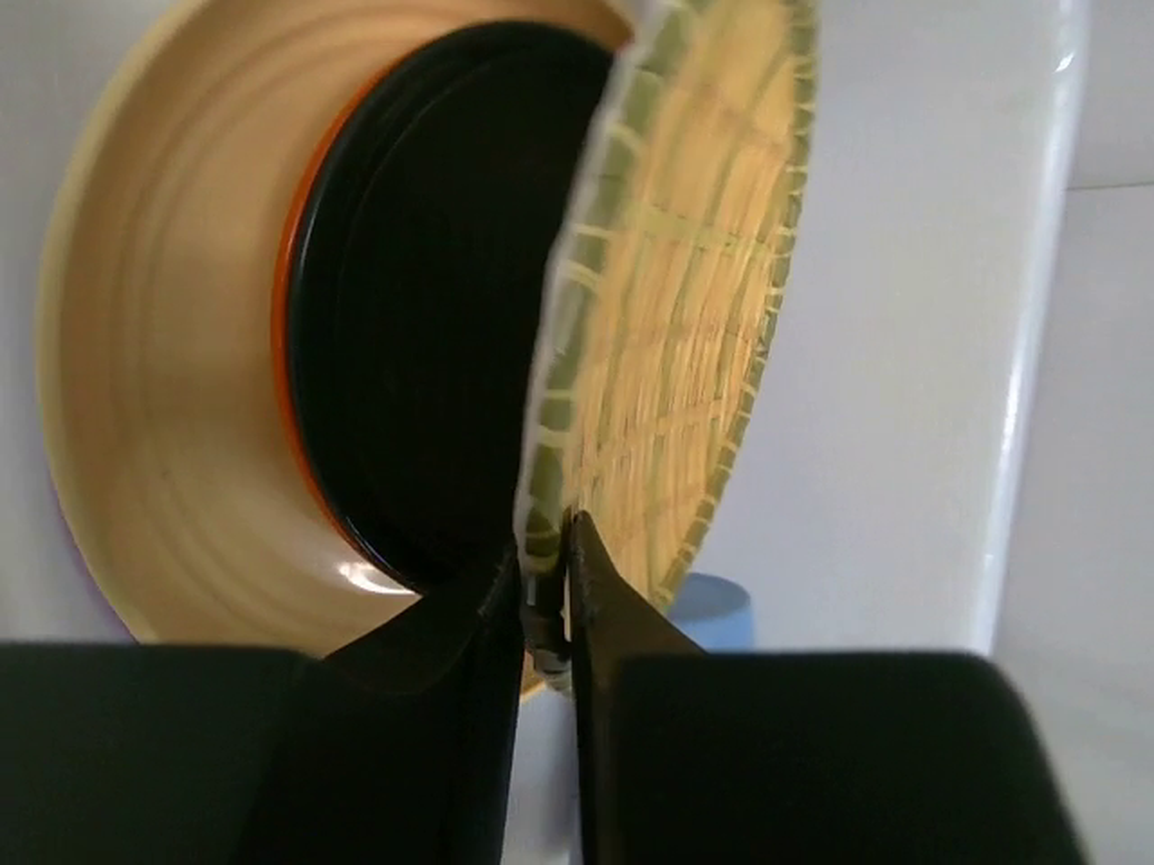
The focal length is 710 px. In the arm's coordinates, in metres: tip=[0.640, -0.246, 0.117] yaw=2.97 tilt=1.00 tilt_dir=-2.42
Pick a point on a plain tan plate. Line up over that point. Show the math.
Plain tan plate: pixel (163, 397)
Where the gripper would land: (382, 466)
Offset right in the image ≈ -0.054 m
Offset up in the image ≈ 0.023 m
Image right, in the arm's axes = (cos(yaw), sin(yaw)) = (cos(2.97), sin(2.97)) = (-0.985, 0.171)
Image up, in the arm's axes = (-sin(yaw), cos(yaw)) = (-0.171, -0.985)
Move = offset right · image right + offset up · image up = -0.054 · (-0.985, 0.171) + 0.023 · (-0.171, -0.985) = (0.049, -0.032) m
Goal = tip + move = (0.640, -0.246) + (0.049, -0.032) = (0.689, -0.278) m
Distance to move = √(0.049² + (-0.032)²) = 0.059 m
Lined up already (within 0.02 m)? 0.059 ≥ 0.02, so no
